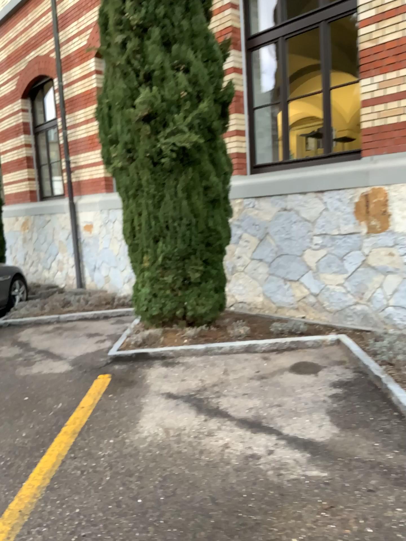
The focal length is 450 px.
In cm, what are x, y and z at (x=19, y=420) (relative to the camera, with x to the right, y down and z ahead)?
(-136, 116, 338)

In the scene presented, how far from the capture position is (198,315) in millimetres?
4863

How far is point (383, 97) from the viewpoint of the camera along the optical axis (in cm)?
445

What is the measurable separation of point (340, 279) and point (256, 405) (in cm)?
217

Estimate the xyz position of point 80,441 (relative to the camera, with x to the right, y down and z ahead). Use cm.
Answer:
(-79, 116, 295)

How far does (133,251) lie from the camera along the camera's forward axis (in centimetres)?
488

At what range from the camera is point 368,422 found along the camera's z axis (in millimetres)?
2871

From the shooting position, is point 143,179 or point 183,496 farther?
point 143,179

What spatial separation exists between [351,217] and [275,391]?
2179mm

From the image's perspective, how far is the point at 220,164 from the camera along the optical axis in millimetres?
4777

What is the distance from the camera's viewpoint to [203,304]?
4.82 metres

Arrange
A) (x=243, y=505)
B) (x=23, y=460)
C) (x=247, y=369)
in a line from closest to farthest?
(x=243, y=505), (x=23, y=460), (x=247, y=369)

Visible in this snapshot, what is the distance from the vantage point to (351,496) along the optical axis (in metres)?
2.17

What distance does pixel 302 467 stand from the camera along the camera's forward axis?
244 centimetres

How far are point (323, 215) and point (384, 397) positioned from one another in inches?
90.6

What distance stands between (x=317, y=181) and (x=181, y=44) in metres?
1.99

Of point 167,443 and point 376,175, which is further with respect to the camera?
point 376,175

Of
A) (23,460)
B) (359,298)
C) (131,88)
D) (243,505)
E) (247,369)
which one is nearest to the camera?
(243,505)

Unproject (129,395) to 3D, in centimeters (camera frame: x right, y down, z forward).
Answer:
(-59, 106, 366)

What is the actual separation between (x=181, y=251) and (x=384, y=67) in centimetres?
268

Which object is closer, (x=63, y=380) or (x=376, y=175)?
(x=63, y=380)

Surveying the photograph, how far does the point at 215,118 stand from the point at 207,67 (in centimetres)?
51

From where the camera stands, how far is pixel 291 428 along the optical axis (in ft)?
9.45
